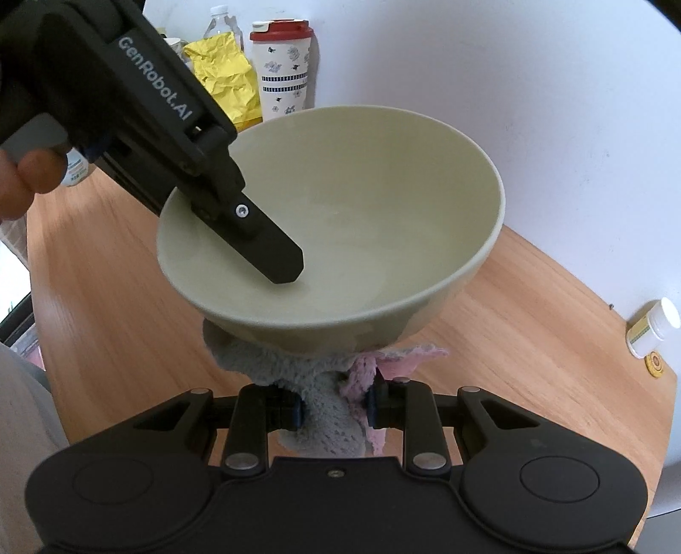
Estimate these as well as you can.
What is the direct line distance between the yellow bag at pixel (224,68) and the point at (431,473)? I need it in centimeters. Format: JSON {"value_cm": 63.3}
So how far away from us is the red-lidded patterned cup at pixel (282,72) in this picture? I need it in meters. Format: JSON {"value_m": 0.419}
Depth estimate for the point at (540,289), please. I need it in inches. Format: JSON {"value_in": 12.2}
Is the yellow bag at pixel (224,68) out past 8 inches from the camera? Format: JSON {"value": true}
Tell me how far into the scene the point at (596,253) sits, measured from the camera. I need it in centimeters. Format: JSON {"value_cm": 28.4}
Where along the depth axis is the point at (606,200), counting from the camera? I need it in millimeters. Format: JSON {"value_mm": 242}
